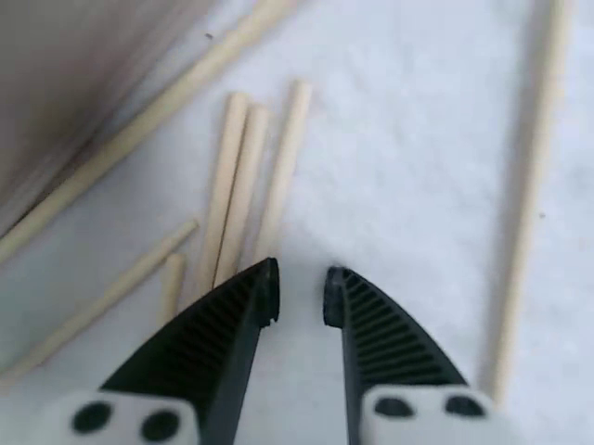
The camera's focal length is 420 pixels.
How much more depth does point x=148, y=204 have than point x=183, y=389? around 5.9 centimetres
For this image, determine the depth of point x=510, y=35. around 10.3 centimetres
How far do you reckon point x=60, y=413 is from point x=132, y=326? around 9.0 centimetres
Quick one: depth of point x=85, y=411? around 7.4 centimetres
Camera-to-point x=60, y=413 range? around 7.3 centimetres
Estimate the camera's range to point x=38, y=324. around 17.1 centimetres
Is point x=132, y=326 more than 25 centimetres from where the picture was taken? no
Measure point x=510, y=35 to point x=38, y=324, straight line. around 19.2 centimetres
